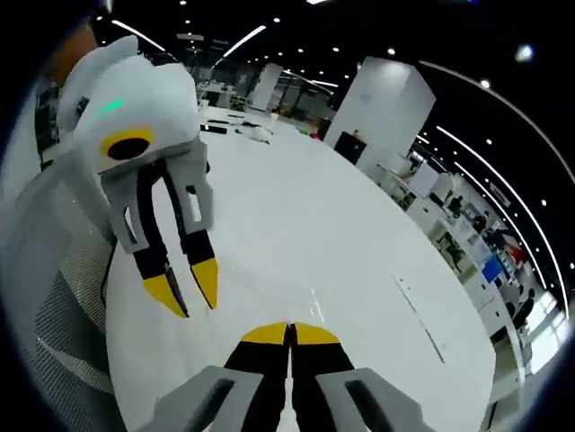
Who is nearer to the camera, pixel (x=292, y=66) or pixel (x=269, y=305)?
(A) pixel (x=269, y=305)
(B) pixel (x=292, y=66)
(A) pixel (x=269, y=305)
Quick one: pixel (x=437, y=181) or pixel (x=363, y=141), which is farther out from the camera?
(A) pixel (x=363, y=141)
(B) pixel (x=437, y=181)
(A) pixel (x=363, y=141)
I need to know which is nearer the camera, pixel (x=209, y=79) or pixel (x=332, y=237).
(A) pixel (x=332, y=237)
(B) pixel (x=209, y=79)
(A) pixel (x=332, y=237)
